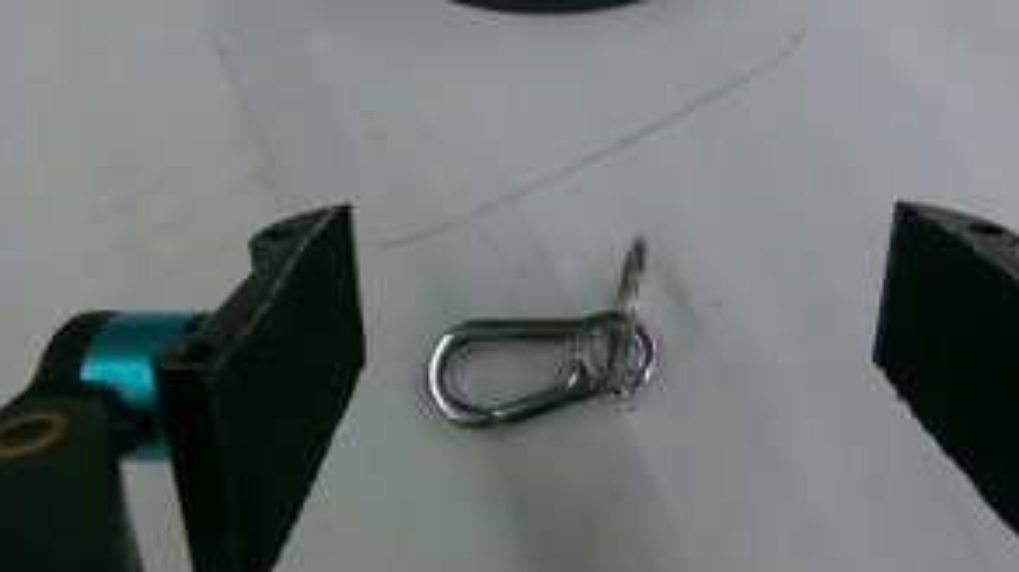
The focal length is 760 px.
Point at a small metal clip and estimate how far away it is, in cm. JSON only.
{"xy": [608, 381], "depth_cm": 15.6}
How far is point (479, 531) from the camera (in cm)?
14.8
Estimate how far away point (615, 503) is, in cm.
14.9
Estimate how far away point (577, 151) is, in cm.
17.6
